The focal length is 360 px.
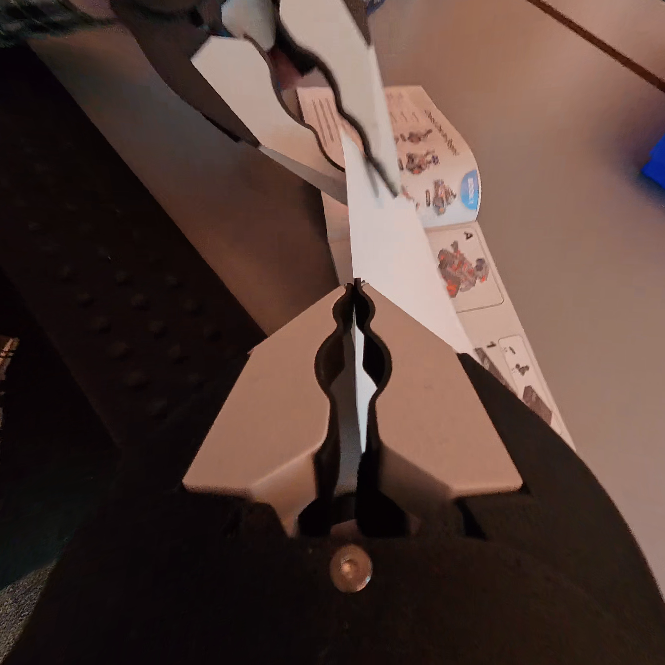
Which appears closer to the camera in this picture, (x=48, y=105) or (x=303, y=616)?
(x=303, y=616)

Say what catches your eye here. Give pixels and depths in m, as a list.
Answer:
- page (390,249): 0.186 m
- booklet (477,277): 0.268 m

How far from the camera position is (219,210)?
0.280m

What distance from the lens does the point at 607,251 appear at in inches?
11.15

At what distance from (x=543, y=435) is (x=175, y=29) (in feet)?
0.638

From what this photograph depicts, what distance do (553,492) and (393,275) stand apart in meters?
0.138

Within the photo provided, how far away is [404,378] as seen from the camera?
0.087 m

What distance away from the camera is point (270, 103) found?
15.8 cm

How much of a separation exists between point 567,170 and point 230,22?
1.008 ft

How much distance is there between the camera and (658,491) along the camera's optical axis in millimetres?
218

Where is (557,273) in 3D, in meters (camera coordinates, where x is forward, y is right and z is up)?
(0.274, 0.182, 0.048)

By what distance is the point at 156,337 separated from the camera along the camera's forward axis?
223 mm

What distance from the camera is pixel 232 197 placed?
0.935ft

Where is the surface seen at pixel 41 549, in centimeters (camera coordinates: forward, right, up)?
(34.5, -25.6, -19.2)

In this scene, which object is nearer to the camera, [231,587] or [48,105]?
[231,587]

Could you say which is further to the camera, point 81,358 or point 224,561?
point 81,358

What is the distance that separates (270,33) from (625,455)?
321 mm

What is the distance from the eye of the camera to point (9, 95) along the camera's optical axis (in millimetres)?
286
